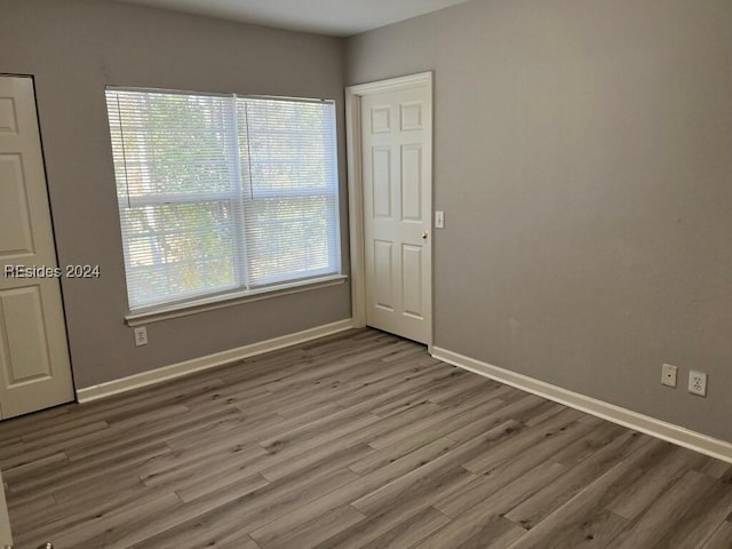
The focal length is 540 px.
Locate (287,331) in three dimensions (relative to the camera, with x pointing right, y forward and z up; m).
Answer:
(-0.64, 4.45, -0.46)

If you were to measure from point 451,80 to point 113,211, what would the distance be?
93.2 inches

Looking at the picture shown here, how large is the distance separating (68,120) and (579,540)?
11.3 feet

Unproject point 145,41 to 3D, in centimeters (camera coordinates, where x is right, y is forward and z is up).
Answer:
(-140, 346, 148)

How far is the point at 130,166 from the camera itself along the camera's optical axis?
3500 mm

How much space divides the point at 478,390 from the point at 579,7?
90.6 inches

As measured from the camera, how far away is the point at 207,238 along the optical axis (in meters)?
3.91

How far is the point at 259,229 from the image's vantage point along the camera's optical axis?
4.19 meters

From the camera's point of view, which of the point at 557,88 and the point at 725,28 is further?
the point at 557,88

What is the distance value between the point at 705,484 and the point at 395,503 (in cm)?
140

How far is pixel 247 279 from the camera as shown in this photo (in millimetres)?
4164

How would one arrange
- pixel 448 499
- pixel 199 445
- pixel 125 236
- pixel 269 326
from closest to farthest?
1. pixel 448 499
2. pixel 199 445
3. pixel 125 236
4. pixel 269 326

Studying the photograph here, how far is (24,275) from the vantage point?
3.21m

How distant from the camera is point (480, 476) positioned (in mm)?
2561

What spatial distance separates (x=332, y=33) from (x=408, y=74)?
782 millimetres

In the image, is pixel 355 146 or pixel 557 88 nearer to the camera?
pixel 557 88

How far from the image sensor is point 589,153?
299 cm

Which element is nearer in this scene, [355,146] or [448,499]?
[448,499]

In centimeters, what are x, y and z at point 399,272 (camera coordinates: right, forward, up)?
(28, 445, 1)

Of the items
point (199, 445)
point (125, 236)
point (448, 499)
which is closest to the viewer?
point (448, 499)

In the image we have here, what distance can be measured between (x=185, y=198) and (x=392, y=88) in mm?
1744

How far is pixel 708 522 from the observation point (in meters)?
2.20

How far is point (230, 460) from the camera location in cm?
277
